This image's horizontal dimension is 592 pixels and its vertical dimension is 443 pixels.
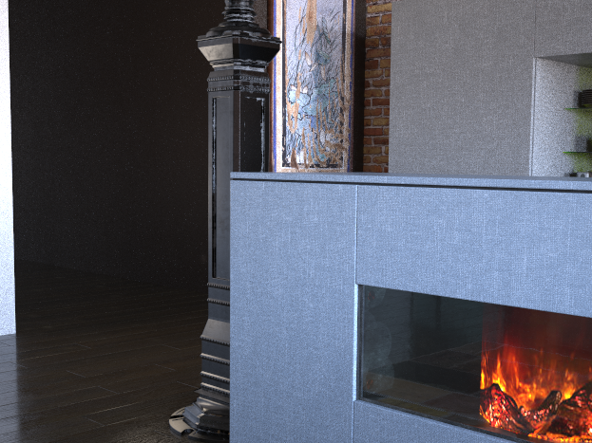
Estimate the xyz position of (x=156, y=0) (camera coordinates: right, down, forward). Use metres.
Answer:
(-0.95, -1.51, 5.84)

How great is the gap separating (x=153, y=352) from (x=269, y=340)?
1.65 metres

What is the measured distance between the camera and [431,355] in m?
1.95

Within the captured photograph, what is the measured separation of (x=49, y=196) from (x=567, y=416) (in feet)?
19.4

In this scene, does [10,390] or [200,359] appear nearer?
[10,390]

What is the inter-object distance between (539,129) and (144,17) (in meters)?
2.97

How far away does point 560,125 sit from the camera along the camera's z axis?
4473 millimetres

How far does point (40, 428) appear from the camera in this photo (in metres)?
2.75

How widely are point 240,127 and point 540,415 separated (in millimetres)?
1344

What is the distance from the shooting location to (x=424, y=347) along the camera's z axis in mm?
1967

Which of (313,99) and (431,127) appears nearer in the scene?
(431,127)

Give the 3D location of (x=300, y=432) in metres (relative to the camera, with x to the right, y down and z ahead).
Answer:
(0.01, 0.57, 2.25)

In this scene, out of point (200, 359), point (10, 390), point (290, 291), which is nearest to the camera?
point (290, 291)

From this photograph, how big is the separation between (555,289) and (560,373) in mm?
177

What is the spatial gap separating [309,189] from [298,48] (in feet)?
11.2

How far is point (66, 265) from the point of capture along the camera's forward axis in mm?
6865

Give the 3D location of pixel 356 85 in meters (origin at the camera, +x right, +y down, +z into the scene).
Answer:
(0.43, -0.95, 5.93)

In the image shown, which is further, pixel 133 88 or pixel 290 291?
pixel 133 88

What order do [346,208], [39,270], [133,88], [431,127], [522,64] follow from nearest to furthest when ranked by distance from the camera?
[346,208] < [522,64] < [431,127] < [133,88] < [39,270]

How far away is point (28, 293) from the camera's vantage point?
5529 millimetres

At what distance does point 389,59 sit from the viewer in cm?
582

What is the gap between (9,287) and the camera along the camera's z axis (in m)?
4.22

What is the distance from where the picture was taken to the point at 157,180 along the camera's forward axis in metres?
5.93
